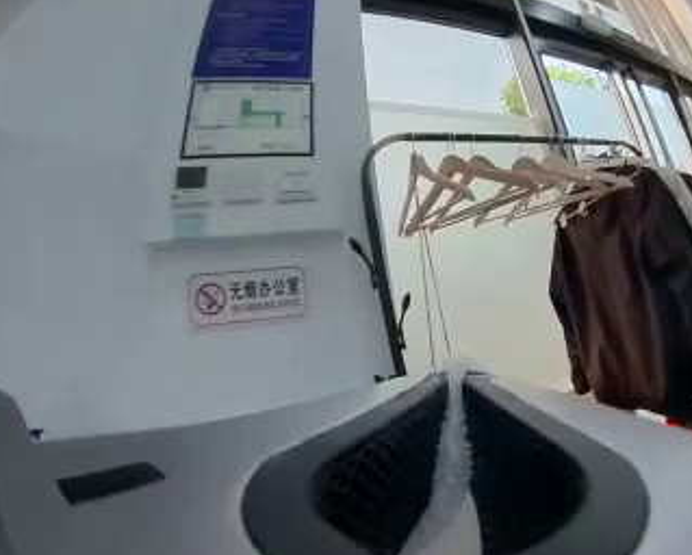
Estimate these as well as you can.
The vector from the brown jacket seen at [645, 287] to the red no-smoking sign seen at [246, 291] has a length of 93cm.
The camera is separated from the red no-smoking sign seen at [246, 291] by 74cm.
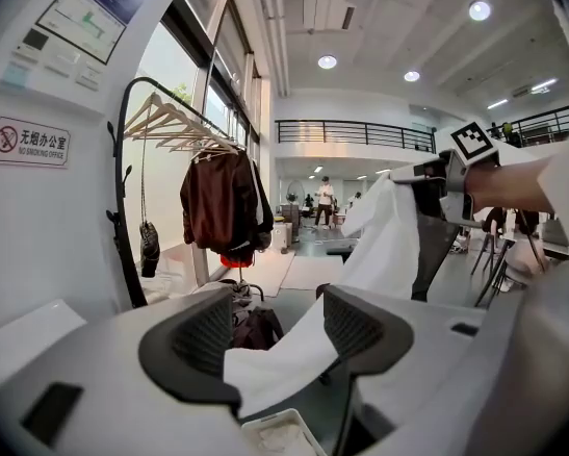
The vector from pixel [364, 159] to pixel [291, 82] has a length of 359cm.
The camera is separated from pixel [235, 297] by 112cm.
